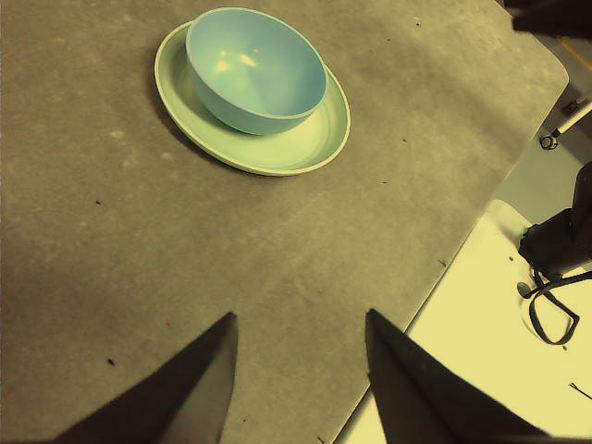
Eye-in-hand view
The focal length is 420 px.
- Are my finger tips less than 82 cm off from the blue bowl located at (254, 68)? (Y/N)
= Y
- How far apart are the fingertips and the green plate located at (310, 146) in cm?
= 33.4
